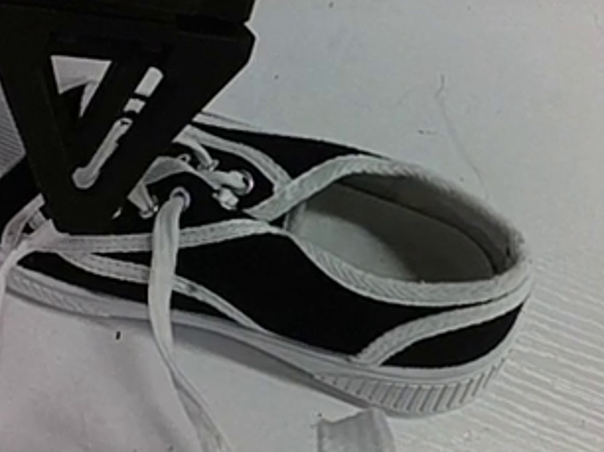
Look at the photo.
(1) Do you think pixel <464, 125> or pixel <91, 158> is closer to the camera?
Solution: pixel <91, 158>
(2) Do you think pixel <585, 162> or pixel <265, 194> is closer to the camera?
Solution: pixel <265, 194>
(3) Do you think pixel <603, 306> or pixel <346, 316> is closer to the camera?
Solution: pixel <346, 316>
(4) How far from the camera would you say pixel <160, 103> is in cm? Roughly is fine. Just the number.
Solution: 17
